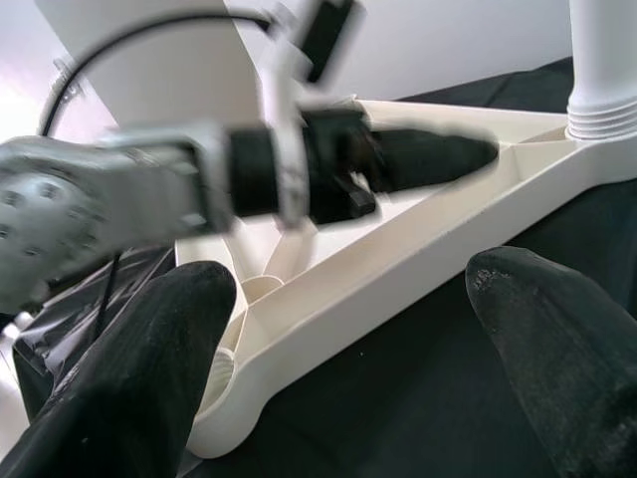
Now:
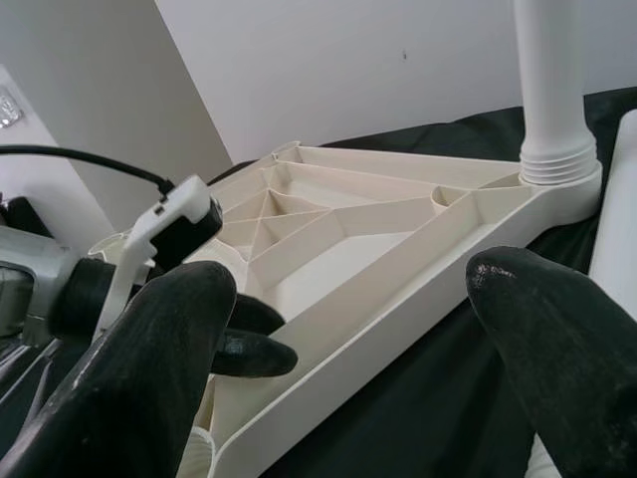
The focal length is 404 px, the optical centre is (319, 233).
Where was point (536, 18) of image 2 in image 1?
out of view
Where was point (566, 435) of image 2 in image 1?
on the gripper
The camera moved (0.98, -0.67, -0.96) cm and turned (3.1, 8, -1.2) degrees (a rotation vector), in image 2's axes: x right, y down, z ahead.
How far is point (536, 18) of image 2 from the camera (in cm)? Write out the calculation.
Same point in image 1: out of view, so can't triangulate
Depth by eye ~ 23.8 cm
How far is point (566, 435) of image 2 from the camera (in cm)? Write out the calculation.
Same point in image 1: it moves with the camera, so can't triangulate
Depth by eye ~ 6.8 cm
